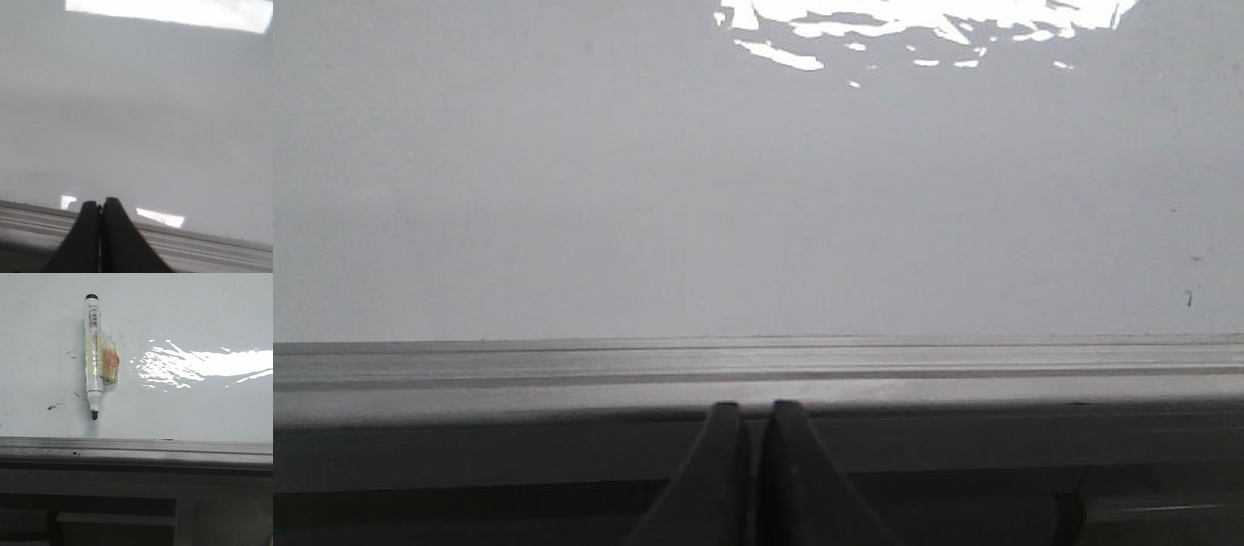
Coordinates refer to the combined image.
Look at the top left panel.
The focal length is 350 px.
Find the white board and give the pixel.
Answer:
(102, 96)

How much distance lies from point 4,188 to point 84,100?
0.06 metres

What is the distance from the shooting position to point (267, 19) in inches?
7.40

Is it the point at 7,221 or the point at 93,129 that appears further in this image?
the point at 93,129

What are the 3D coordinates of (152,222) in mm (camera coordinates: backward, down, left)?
(-176, 43, -8)

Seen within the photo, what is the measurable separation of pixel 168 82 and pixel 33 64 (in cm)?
7.2

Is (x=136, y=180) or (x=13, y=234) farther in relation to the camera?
(x=136, y=180)

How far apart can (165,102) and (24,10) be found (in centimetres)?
8.8

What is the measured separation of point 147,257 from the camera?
0.08 m

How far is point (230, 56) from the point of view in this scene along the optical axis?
18.9cm

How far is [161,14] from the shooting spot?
7.21 inches

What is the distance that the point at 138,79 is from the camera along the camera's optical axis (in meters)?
0.18

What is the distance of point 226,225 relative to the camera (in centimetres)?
18.9

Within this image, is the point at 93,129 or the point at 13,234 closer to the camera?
the point at 13,234

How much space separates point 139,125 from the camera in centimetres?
18.6

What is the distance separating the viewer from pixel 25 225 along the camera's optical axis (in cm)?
15.5

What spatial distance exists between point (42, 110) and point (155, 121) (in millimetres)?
60

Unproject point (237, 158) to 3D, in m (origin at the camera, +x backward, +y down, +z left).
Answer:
(-0.193, 0.012, -0.054)
